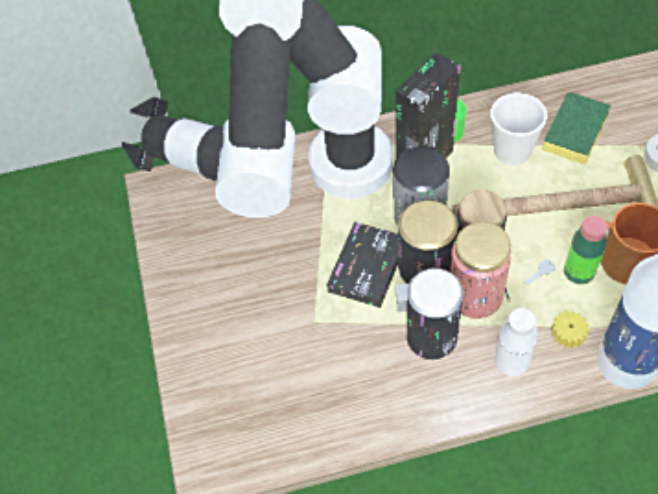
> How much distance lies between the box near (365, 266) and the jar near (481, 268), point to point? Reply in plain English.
Close to 7 inches.
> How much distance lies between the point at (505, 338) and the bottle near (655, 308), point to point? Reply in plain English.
Close to 7 inches.
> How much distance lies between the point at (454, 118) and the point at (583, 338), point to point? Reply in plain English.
Close to 14 inches.
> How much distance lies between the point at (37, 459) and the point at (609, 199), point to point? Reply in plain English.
Close to 54 inches.
